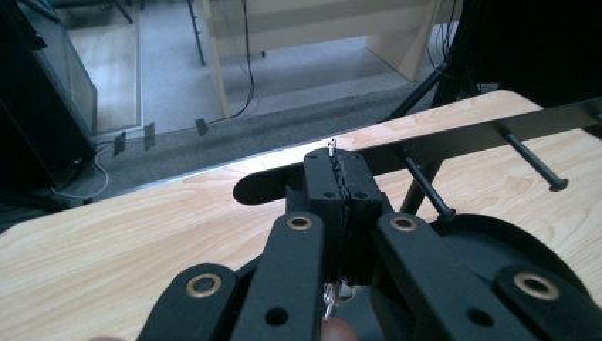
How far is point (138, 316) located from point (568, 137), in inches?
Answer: about 24.8 inches
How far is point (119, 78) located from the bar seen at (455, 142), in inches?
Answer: about 87.9 inches
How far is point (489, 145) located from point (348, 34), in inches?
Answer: about 62.3 inches
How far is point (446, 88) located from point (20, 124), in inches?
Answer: about 73.1 inches
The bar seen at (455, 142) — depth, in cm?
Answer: about 17.0 centimetres
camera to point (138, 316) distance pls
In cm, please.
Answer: about 28.2 centimetres
